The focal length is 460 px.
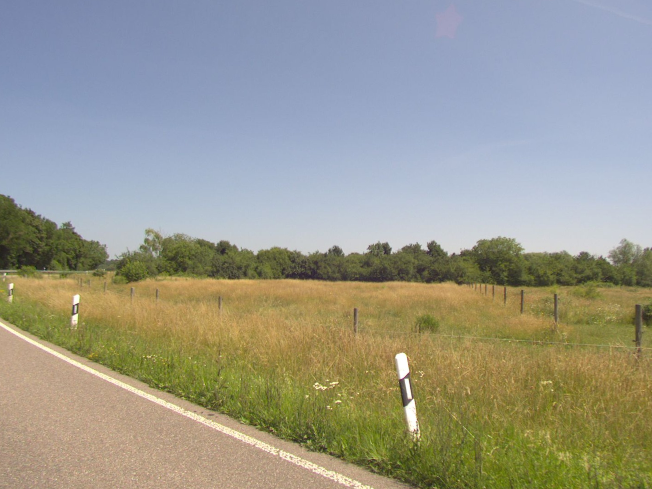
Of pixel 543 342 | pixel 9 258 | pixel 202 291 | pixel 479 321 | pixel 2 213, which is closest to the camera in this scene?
pixel 543 342

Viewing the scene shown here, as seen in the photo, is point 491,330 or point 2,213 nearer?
point 491,330

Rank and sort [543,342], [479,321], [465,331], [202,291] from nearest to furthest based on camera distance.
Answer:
[543,342]
[465,331]
[479,321]
[202,291]

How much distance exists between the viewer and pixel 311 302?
112ft

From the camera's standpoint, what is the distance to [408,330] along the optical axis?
64.6 ft

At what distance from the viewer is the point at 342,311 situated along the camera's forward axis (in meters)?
25.9

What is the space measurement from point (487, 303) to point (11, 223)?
72901 mm

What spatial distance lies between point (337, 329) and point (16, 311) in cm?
1136

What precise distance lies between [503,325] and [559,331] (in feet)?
15.4

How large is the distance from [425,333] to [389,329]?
4.88ft

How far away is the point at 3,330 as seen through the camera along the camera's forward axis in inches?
446

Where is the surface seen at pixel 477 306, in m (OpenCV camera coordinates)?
(11.04, 4.37, 33.29)

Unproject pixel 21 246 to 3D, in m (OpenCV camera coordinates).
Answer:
(-49.58, 0.35, 74.58)

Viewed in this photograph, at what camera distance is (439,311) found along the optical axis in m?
29.7

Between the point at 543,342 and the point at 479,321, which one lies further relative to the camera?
the point at 479,321

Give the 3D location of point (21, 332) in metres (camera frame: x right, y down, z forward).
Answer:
(-7.41, 2.09, 11.14)

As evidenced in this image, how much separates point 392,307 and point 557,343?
650 inches

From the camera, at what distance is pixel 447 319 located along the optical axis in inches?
1026

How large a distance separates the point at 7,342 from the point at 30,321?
103 inches

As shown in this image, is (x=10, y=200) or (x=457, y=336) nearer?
(x=457, y=336)

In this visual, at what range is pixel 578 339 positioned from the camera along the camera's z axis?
15.2 m

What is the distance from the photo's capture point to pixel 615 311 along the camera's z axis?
2704 cm

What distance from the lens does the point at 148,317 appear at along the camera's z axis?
1224 centimetres
